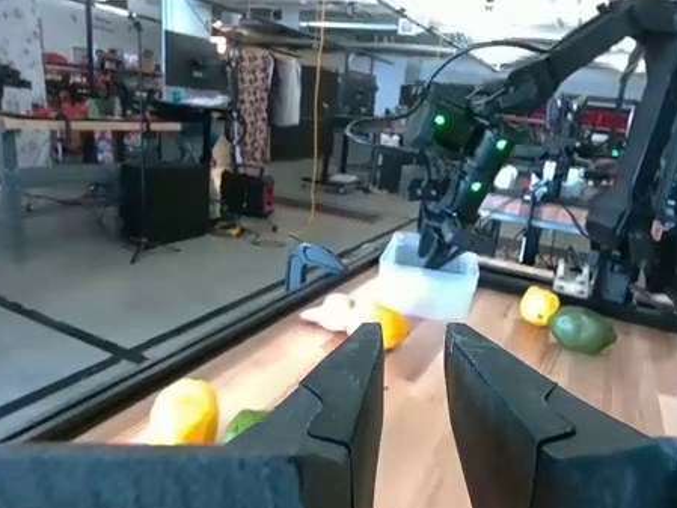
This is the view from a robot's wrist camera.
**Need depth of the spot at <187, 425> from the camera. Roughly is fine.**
0.3 m

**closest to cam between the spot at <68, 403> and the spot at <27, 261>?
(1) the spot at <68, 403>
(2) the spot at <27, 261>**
(1) the spot at <68, 403>

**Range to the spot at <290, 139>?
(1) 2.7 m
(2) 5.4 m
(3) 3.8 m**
(2) 5.4 m

